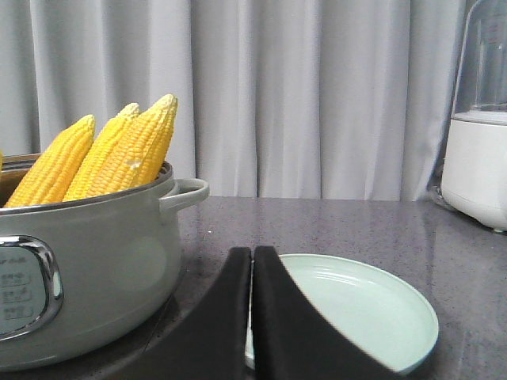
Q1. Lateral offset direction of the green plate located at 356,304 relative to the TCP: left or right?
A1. Right, no doubt.

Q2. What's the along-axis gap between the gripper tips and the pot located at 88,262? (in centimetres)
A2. The pot located at 88,262: 14.8 cm.

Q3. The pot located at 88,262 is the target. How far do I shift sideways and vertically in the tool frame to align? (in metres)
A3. In gripper coordinates, pointing the fingers straight at the pot located at 88,262 calls for a shift of 0.120 m to the left and 0.091 m down.

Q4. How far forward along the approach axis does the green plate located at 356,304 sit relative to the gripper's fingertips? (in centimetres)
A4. Close to 21.8 cm.

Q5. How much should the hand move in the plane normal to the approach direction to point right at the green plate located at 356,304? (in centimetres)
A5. It's 10.5 cm to the right and 18.7 cm down in the gripper's frame.

